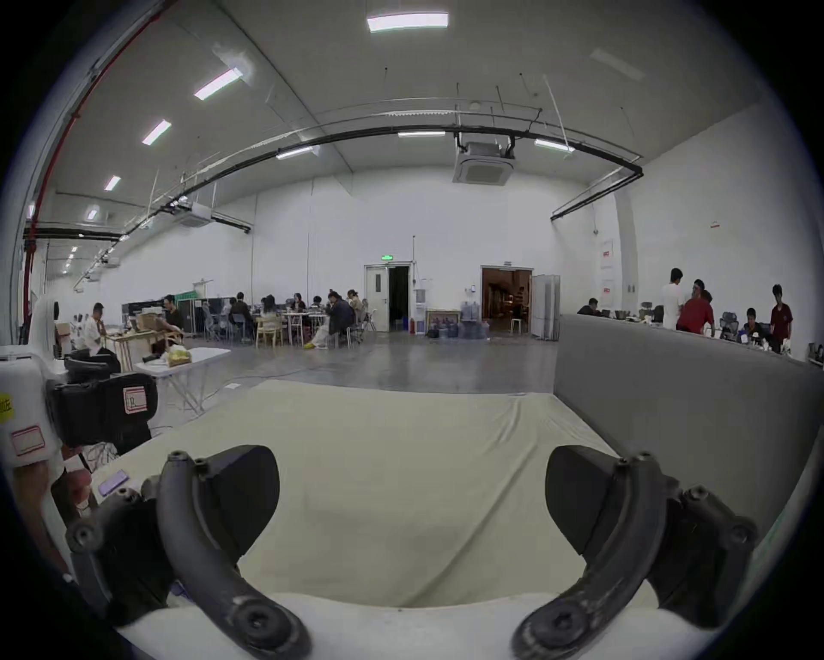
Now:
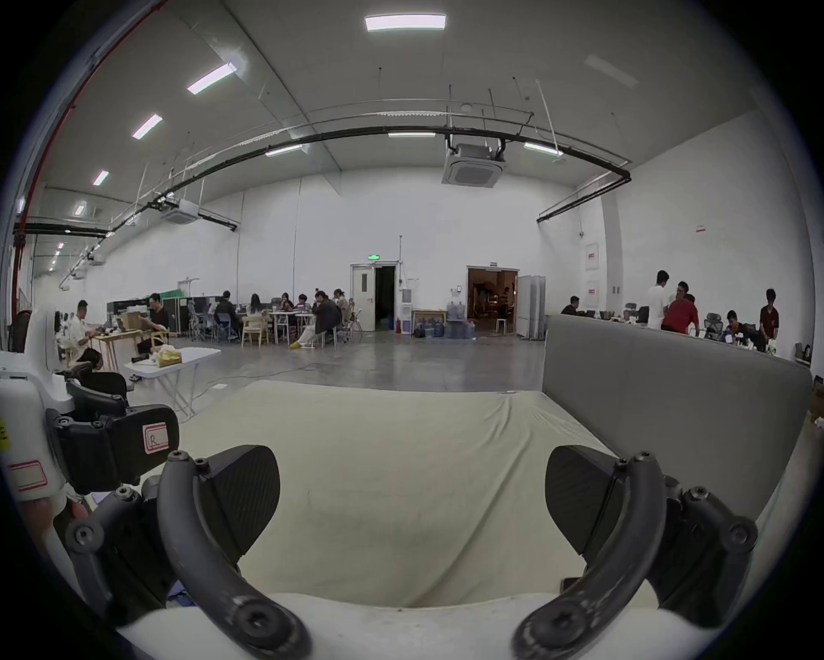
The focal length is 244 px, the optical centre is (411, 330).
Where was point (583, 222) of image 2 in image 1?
[597, 219]
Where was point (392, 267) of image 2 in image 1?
[405, 267]
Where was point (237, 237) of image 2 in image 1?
[251, 239]
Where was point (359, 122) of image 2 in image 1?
[368, 123]
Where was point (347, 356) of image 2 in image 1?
[361, 357]
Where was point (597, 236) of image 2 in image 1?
[611, 233]
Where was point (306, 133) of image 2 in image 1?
[316, 135]
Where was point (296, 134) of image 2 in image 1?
[306, 136]
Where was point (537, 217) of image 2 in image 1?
[551, 215]
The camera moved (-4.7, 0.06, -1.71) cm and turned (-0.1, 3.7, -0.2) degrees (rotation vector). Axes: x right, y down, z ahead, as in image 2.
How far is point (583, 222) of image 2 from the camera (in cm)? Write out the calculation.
Same point in image 1: (597, 219)
Lens distortion: too large to triangulate
Depth ≈ 587.1 cm
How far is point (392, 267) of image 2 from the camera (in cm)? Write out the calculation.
Same point in image 1: (405, 267)
Lens distortion: small
Without the rotation = (405, 267) rotated by (0.1, -3.7, 0.2) degrees = (389, 266)
Parallax in x = 389 - 392 = -3 px, too small to triangulate
Depth ≈ 669.6 cm
